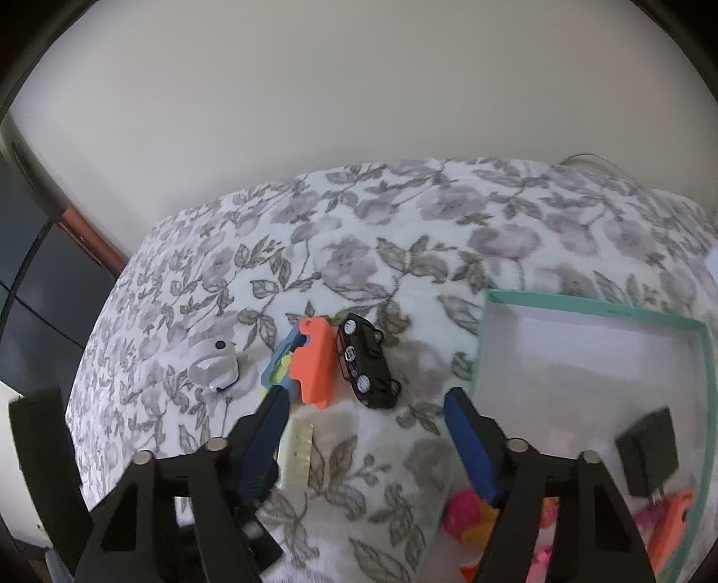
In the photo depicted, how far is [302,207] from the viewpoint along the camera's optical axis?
35.2 cm

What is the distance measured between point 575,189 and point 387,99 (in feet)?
0.88

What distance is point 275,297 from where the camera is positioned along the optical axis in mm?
278

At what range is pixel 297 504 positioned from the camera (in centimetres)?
17.0

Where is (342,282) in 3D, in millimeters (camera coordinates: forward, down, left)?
(261, -32, 21)

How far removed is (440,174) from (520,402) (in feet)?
0.90

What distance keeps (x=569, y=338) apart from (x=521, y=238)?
106 mm

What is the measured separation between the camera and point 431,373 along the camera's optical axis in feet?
0.63

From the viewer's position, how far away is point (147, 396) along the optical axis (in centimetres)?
27.5

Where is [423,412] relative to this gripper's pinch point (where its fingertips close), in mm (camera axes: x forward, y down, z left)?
(52, 30, -40)

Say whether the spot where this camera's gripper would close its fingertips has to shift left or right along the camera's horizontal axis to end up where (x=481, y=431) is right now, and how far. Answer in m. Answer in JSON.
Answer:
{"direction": "right", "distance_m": 0.037}

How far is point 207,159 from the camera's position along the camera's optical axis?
44.4cm

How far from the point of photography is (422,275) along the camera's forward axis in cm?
23.7

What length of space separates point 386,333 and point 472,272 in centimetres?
9.1

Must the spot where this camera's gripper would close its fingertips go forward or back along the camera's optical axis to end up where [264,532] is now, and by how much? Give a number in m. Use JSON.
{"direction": "back", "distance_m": 0.047}

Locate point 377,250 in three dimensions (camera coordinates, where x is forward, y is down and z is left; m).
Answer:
(0.267, -0.065, -0.013)

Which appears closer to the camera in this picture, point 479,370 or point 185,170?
point 479,370

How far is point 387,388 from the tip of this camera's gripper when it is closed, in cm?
6.0

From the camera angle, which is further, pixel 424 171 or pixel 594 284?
pixel 424 171

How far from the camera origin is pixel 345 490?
0.17 meters

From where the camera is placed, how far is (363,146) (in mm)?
364

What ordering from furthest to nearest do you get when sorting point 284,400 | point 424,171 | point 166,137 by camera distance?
point 166,137 > point 424,171 > point 284,400

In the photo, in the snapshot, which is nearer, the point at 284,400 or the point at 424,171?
the point at 284,400

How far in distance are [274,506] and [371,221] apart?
0.29 m

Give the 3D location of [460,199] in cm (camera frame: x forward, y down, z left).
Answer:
(26.9, -12.7, -10.5)

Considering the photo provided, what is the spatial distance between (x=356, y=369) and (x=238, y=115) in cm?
46.6

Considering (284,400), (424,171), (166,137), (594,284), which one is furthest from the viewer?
(166,137)
